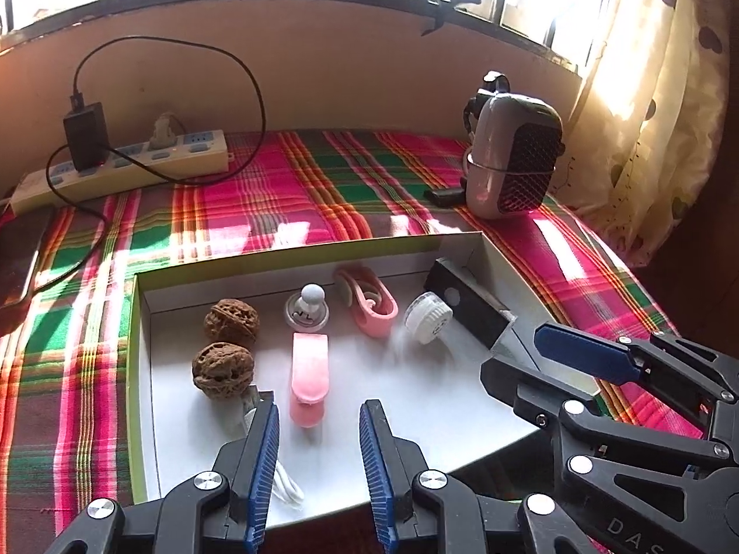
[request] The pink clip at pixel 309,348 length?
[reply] ~4.7 centimetres
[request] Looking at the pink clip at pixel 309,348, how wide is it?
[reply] ~1.7 centimetres
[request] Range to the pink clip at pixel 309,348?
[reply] ~17.9 centimetres
